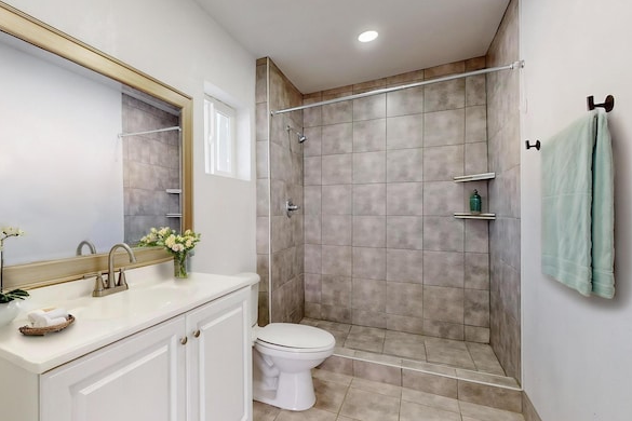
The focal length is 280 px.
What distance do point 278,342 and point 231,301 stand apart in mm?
651

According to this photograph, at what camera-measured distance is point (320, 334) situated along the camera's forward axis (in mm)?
1917

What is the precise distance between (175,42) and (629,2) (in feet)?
6.19

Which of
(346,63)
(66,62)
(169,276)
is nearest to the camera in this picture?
(66,62)

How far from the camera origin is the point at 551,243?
126 cm

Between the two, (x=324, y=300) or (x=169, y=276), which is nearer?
(x=169, y=276)

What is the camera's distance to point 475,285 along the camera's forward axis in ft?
8.22

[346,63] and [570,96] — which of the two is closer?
[570,96]

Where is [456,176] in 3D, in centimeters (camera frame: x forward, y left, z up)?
(255, -124, 30)

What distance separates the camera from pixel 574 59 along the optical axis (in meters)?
1.17

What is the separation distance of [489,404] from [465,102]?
2295 mm

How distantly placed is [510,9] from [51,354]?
270 centimetres

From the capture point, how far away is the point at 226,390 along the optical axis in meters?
1.24

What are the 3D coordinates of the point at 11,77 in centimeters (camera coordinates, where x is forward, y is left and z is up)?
(96, 106, 47)

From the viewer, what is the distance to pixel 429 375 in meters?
1.94

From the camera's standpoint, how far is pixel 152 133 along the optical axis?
149 cm

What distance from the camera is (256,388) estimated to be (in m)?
1.87

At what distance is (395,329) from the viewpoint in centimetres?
272

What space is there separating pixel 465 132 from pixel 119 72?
2.53 metres

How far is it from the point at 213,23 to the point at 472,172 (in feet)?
7.61

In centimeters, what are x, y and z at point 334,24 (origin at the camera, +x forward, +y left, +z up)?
(195, -12, 128)

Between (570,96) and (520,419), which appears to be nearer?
(570,96)

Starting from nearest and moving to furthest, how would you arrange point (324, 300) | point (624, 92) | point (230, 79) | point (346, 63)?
point (624, 92) < point (230, 79) < point (346, 63) < point (324, 300)
